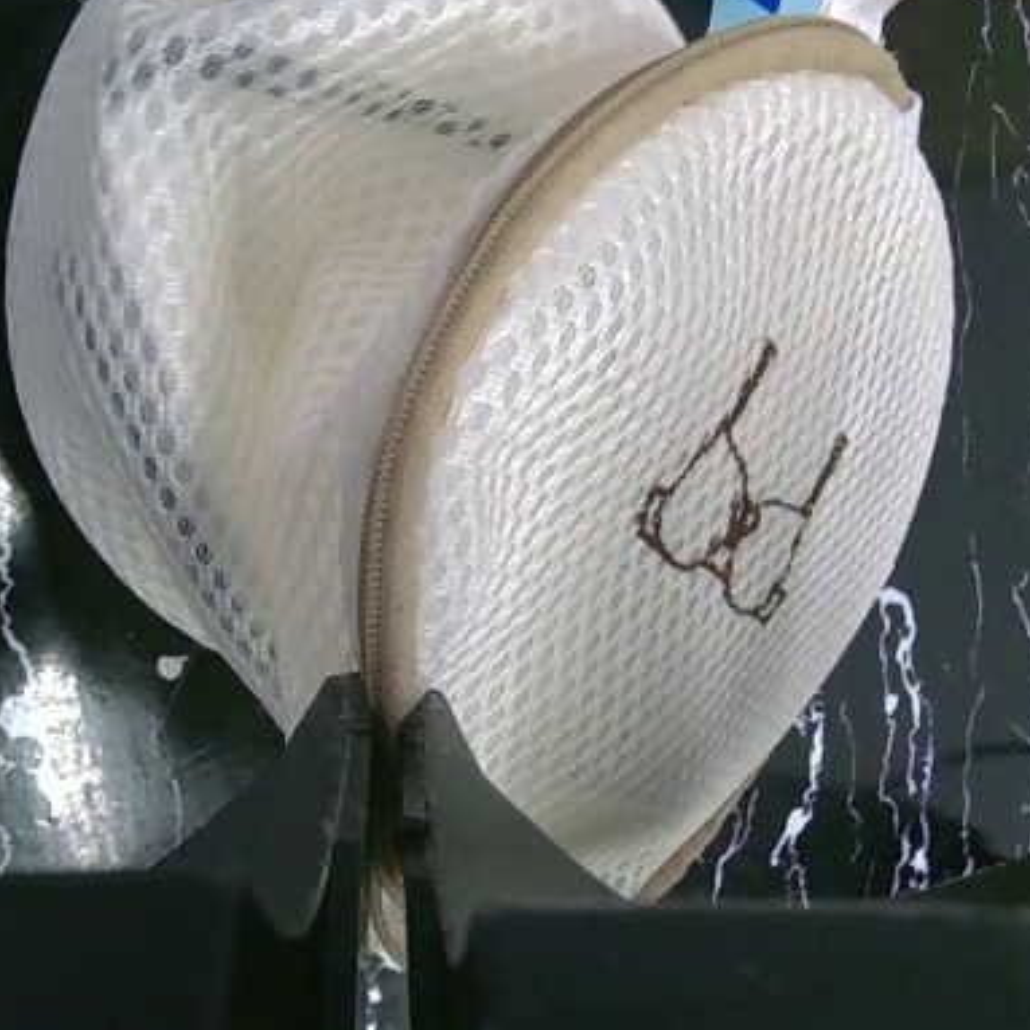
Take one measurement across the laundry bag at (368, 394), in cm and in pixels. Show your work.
Actual size ≈ 16.6 cm
Opposite edges: (18, 382), (937, 414)
Apparent size = √((937 − 18)² + (414 − 382)²) = 920 px
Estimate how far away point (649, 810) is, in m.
0.18
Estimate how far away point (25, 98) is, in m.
0.18
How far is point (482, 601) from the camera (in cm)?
14.2
